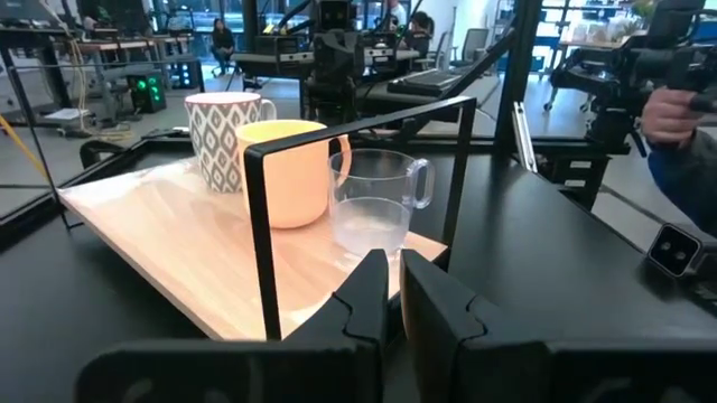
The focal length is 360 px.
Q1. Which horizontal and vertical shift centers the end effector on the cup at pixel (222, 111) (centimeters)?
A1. 16.0 to the left, 1.8 up

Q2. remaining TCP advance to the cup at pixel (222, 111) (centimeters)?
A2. 30.1

